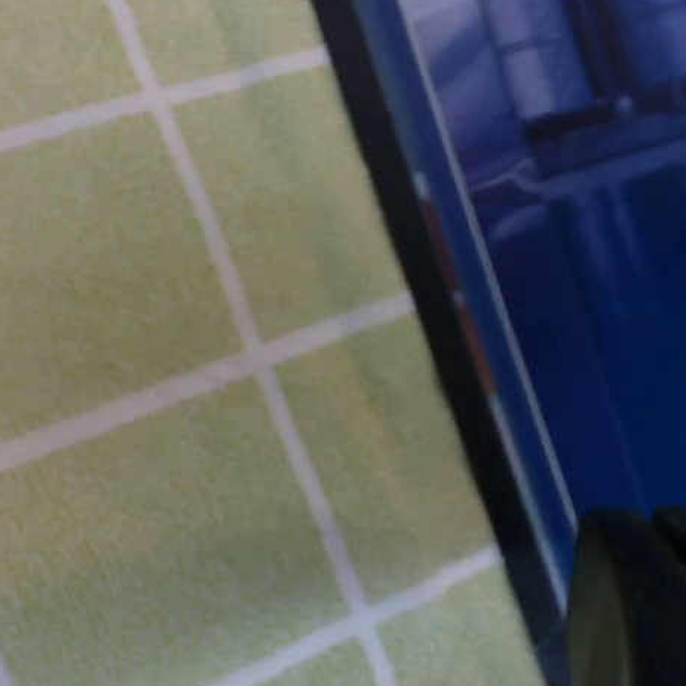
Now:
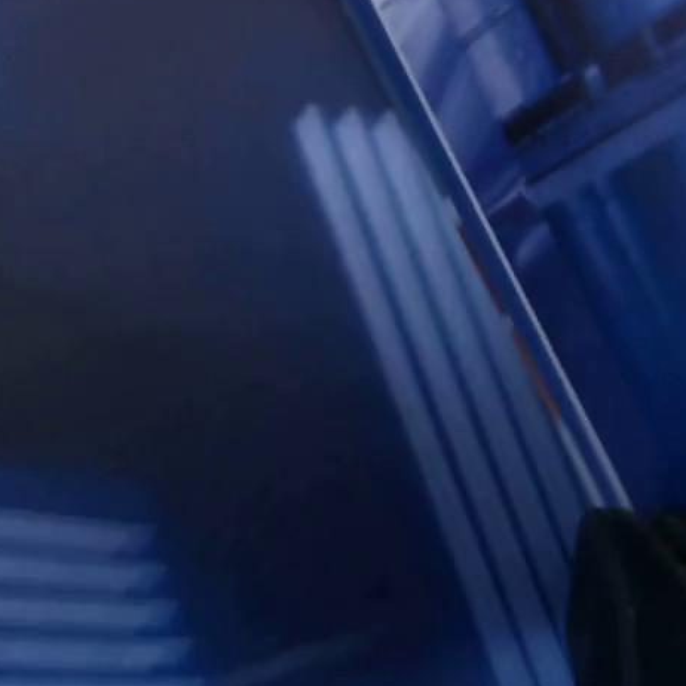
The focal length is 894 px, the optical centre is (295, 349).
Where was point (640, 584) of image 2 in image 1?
on the gripper
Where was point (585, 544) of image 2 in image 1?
on the gripper
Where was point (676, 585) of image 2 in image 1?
on the gripper
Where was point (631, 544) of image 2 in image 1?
on the gripper
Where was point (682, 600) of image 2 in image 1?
on the gripper
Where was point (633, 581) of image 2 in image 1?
on the gripper
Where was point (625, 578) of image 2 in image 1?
on the gripper
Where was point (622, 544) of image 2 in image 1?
on the gripper
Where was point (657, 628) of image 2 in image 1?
on the gripper
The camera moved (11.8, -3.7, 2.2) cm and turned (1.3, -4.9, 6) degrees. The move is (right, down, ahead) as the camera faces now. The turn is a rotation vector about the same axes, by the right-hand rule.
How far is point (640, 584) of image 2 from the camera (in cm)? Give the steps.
In image 1: it moves with the camera, so can't triangulate
Depth ≈ 9.0 cm
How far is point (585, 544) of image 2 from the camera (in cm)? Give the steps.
In image 1: it moves with the camera, so can't triangulate
Depth ≈ 10.9 cm
